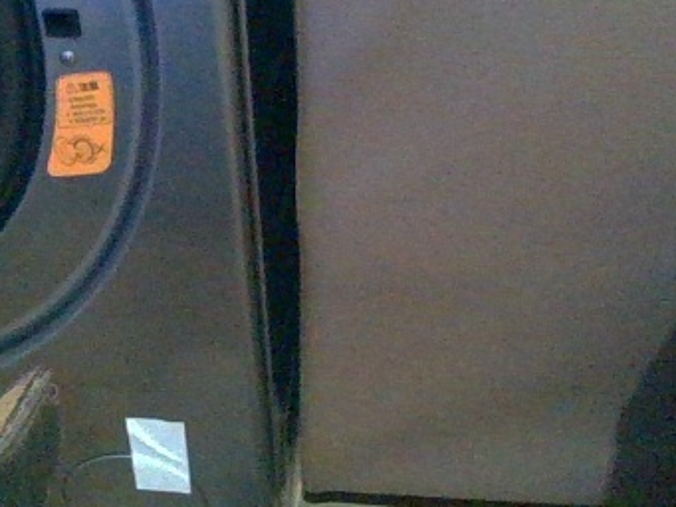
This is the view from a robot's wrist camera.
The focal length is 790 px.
From where the picture was taken, pixel <195, 141> is about 42.5 centimeters away.
From where the picture was taken, pixel <452, 123> is about 43.2 centimeters away.
From where the picture was taken, pixel <478, 405> is about 56.4 centimeters away.
From where the picture was taken, pixel <538, 304> is about 50.2 centimeters away.
From where the picture was taken, pixel <74, 504> is about 62.0 centimeters away.
